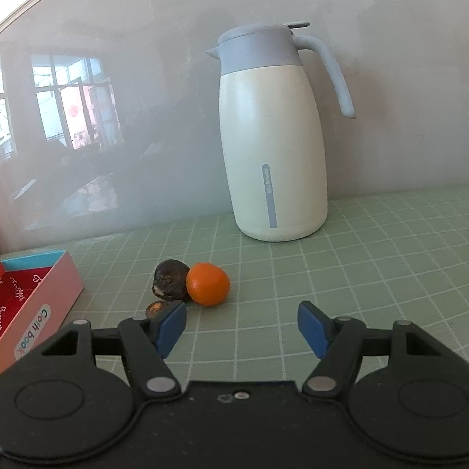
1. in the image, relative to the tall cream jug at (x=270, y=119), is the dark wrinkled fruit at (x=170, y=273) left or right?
left
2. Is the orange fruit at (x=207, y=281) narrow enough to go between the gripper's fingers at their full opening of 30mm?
No
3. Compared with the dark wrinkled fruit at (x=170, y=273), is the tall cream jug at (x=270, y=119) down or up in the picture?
up
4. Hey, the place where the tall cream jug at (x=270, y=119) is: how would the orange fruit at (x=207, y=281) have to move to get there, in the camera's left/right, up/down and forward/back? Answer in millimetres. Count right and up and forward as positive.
[64, 173, 31]
